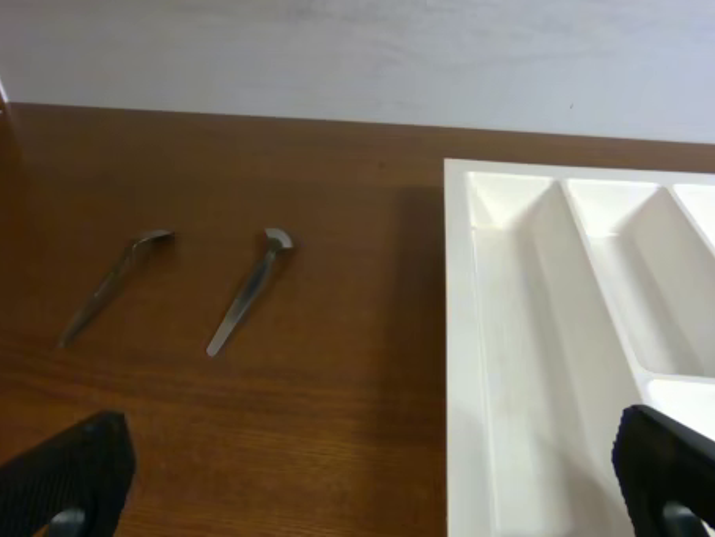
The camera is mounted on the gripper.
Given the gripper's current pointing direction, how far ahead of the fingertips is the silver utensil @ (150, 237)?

308mm

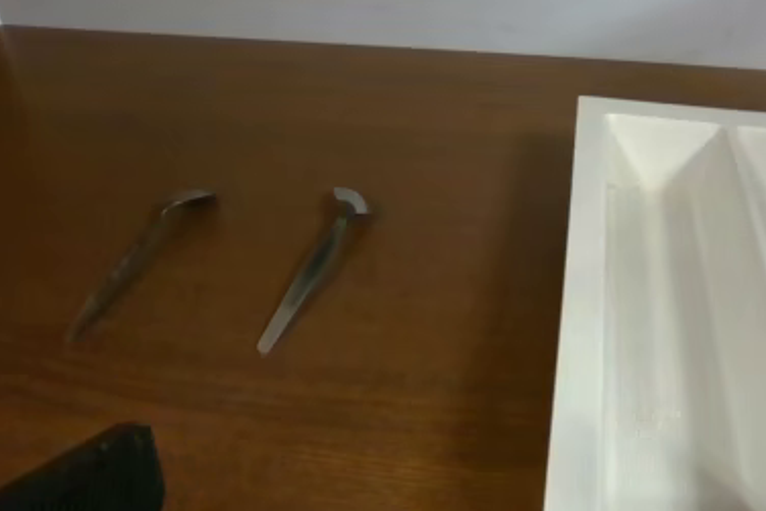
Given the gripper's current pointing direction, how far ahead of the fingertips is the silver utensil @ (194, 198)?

311mm

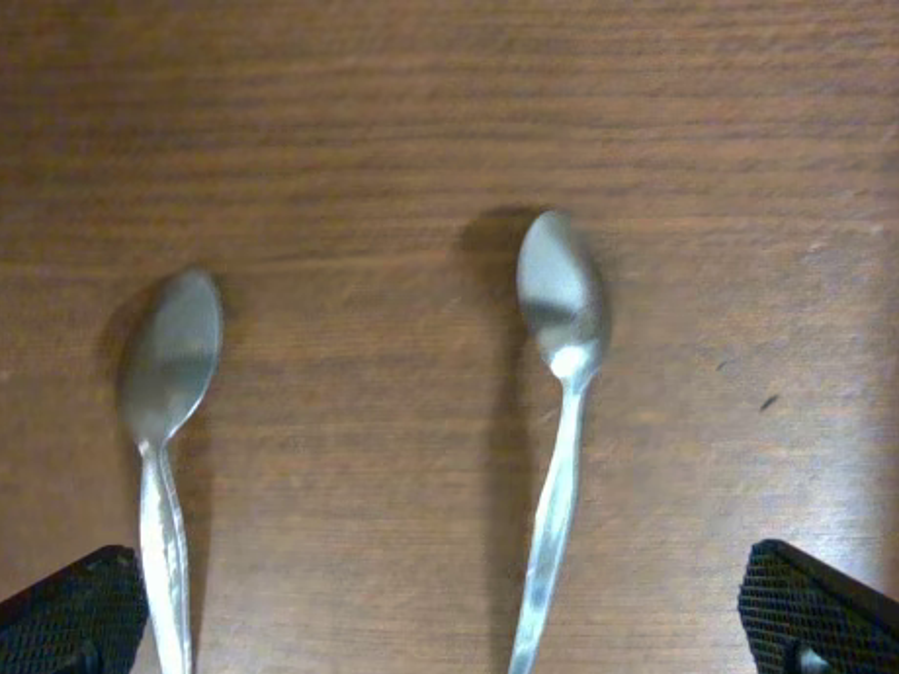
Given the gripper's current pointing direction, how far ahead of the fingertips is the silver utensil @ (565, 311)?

83mm

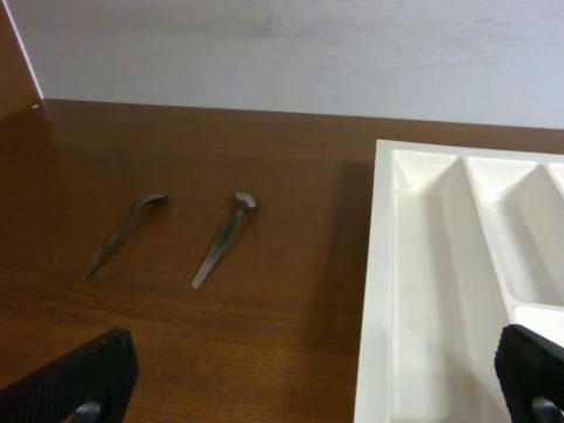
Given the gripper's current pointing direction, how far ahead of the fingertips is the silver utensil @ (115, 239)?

244mm

